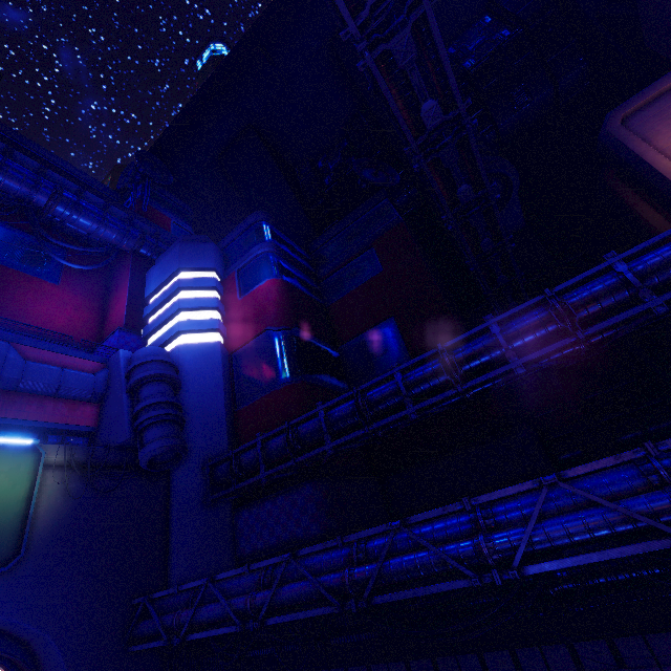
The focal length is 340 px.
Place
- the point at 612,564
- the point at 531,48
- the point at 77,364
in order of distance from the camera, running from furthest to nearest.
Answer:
1. the point at 531,48
2. the point at 77,364
3. the point at 612,564

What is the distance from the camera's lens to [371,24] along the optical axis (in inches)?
420

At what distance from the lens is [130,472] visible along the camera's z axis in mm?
20938

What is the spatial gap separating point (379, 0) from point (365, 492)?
80.3 feet

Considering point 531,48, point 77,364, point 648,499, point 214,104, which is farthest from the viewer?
point 214,104

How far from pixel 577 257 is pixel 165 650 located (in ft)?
149

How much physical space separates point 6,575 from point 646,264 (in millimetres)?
29884

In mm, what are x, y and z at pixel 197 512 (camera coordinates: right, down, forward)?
(-8919, 11428, 21703)

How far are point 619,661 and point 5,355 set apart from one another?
30304mm

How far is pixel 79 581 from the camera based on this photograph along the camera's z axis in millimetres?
16844

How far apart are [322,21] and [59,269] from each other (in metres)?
47.5

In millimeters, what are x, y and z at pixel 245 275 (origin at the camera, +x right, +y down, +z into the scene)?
(-8583, -5772, 32125)

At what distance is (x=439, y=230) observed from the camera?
52875 mm

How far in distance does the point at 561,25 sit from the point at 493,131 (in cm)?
1312

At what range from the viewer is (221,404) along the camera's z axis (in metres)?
26.1

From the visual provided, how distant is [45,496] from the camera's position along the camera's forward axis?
684 inches

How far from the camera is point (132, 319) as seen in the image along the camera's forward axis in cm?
3350

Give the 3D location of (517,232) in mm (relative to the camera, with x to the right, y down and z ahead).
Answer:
(22094, -12543, 40750)

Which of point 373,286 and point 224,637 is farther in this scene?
point 373,286

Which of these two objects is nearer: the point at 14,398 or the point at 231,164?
the point at 14,398

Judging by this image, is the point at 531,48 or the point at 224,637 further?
the point at 531,48

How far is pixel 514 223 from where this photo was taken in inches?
1556

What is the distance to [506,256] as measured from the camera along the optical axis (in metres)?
23.2
